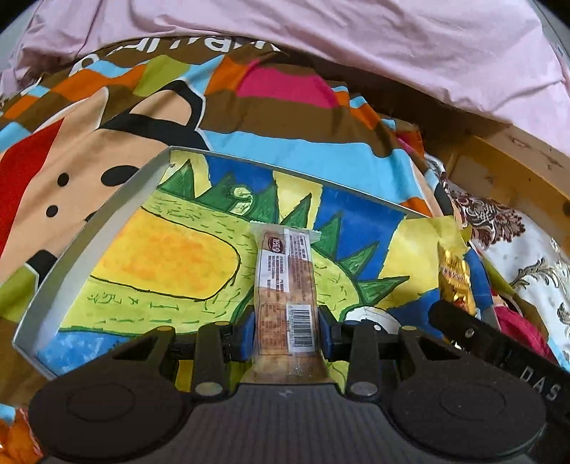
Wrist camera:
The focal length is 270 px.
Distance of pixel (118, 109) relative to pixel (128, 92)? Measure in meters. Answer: 0.032
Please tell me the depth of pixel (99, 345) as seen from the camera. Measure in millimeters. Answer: 136
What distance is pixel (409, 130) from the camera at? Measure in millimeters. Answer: 432
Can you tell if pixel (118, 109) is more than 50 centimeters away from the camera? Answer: No.
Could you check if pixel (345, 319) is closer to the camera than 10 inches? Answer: Yes.
